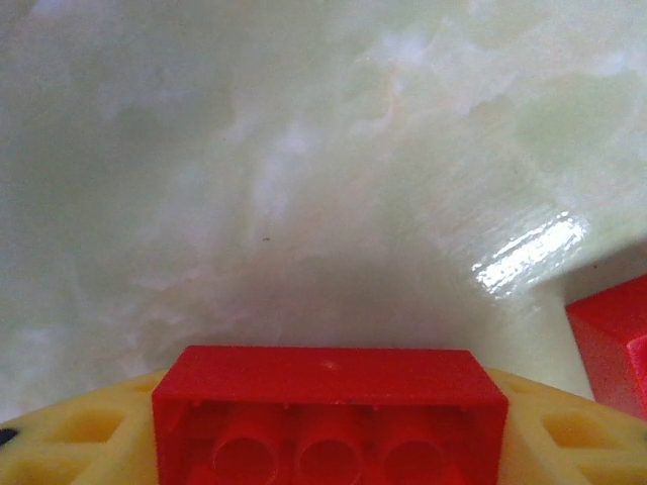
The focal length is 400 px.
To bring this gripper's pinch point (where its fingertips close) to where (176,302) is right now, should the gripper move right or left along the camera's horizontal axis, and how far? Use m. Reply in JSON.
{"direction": "left", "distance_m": 0.035}

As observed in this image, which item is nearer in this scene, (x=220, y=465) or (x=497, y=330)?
(x=220, y=465)

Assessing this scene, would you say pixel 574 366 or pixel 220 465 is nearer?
pixel 220 465

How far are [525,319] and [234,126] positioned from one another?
7.9 cm

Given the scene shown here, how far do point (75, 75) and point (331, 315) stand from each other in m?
0.075

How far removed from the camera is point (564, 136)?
8.5cm

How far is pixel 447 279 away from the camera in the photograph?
0.091 meters

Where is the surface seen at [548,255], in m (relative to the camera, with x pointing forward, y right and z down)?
(0.090, 0.051, 0.003)

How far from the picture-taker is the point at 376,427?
0.254ft

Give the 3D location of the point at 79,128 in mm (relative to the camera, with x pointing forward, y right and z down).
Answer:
(83, -52, -24)

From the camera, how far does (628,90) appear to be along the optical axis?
0.272 feet

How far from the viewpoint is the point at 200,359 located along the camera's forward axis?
0.085m

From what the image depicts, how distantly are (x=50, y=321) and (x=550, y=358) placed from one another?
119 mm

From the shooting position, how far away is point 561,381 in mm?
96

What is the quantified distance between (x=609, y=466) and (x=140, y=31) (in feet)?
0.362

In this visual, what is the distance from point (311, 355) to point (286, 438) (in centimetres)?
1.8

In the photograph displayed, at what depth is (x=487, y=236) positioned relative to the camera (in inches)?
3.50

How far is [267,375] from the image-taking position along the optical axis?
79 mm

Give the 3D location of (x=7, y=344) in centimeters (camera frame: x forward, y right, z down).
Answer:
(9.3, -7.5, 2.4)

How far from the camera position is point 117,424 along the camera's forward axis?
0.239ft

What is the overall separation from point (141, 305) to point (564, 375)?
0.103 m

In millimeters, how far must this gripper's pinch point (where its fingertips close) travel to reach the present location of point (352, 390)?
22

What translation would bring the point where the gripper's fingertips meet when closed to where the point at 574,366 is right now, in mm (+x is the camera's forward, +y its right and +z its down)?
(0, 60, 0)
